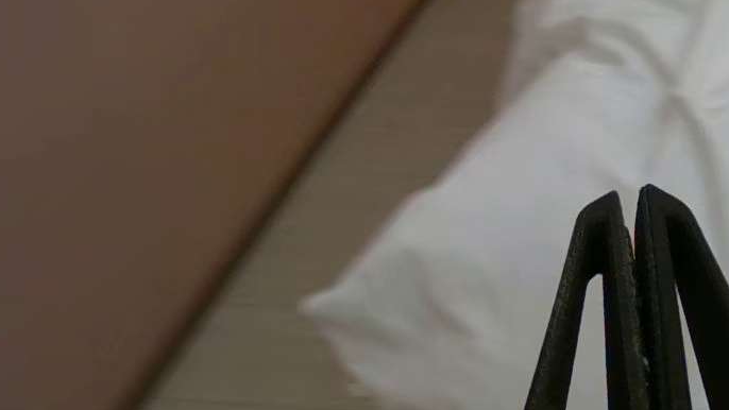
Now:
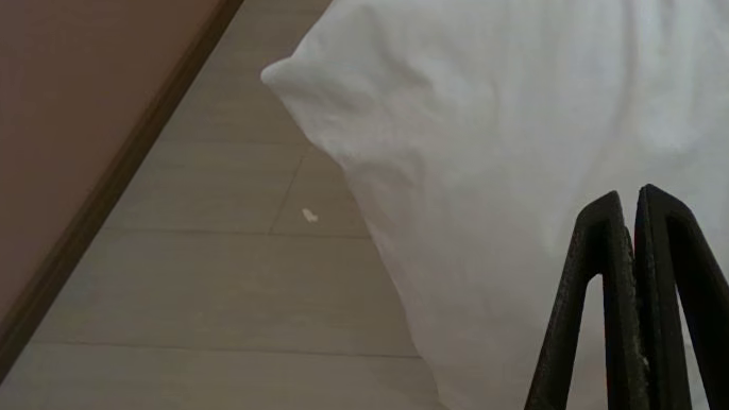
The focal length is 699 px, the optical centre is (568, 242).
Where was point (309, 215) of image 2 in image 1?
[353, 390]
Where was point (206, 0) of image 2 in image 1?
[280, 167]
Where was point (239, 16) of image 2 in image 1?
[310, 180]
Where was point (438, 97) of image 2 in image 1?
[478, 347]
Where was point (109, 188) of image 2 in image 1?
[168, 356]
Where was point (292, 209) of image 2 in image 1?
[342, 383]
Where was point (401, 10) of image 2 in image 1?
[443, 256]
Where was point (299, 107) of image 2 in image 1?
[339, 339]
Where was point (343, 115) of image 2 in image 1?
[382, 351]
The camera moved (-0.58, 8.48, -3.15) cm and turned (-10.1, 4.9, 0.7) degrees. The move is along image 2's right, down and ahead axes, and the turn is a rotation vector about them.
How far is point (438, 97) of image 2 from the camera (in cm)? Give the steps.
Same point in image 1: (478, 347)
Lens distortion: small
Without the rotation = (478, 347) rotated by (10.1, -4.9, -0.7) degrees = (418, 225)
Parallax in y = 225 − 97 = 128 px
Pixels from centre = 225 − 242 = -17 px
Depth = (focal length × move down − pixels from centre × move ahead) ÷ parallax = (699 × 8.48 − (-17) × (-3.15)) ÷ 128 = (5927.52 − 53.55) ÷ 128 = 5873.97 ÷ 128 = 45.9 cm
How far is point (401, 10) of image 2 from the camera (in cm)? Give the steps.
Same point in image 1: (443, 256)
Lens distortion: small
Without the rotation = (443, 256) rotated by (10.1, -4.9, -0.7) degrees = (378, 133)
Parallax in y = 133 − 10 = 123 px
Pixels from centre = 133 − 242 = -109 px
Depth = (focal length × move down − pixels from centre × move ahead) ÷ parallax = (699 × 8.48 − (-109) × (-3.15)) ÷ 123 = (5927.52 − 343.35) ÷ 123 = 5584.17 ÷ 123 = 45.4 cm
